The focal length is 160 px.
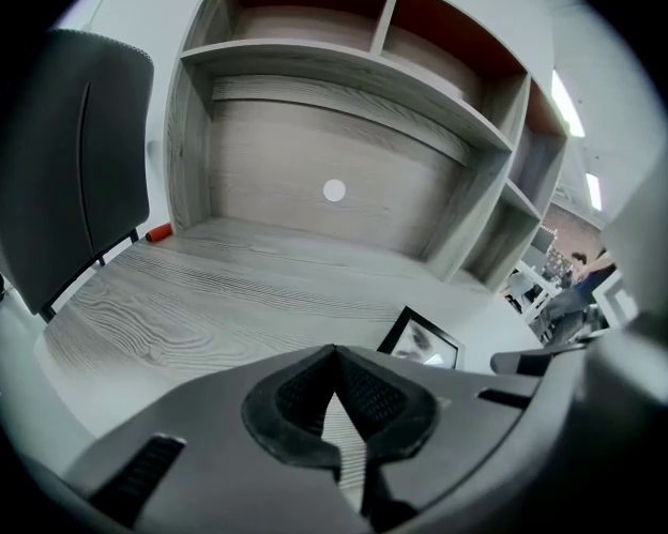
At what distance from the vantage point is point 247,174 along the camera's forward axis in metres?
0.312

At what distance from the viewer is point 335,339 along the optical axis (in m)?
0.173

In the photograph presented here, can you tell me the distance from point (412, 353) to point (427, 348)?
0.091ft

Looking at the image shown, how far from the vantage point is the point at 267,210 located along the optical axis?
0.363 metres

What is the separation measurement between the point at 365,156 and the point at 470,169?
10.37 inches

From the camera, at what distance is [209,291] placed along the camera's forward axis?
0.577ft

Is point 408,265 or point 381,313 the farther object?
point 408,265

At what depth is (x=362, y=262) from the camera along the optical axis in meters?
0.335

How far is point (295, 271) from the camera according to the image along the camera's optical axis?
0.257 meters

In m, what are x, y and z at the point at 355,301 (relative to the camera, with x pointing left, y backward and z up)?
(-0.032, -0.234, -0.051)

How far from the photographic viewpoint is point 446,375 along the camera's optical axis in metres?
0.059

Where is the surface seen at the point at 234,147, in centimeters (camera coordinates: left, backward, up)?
(21.7, -27.3, 26.4)

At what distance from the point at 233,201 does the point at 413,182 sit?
437 mm

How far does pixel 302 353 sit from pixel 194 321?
14.0cm

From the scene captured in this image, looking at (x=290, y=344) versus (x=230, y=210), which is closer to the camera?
(x=290, y=344)

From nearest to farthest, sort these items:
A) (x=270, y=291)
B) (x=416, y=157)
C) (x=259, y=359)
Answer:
(x=259, y=359), (x=270, y=291), (x=416, y=157)

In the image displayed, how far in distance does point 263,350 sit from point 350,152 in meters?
0.378

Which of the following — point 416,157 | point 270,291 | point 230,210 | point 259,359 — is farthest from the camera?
point 230,210

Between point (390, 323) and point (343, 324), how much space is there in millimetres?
69

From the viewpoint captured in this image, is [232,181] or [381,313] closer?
[381,313]

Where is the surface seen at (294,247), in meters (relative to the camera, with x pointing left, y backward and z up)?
(0.078, -0.317, 0.039)

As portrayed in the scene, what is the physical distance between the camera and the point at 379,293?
0.261m

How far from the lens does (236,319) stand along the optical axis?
0.159 meters
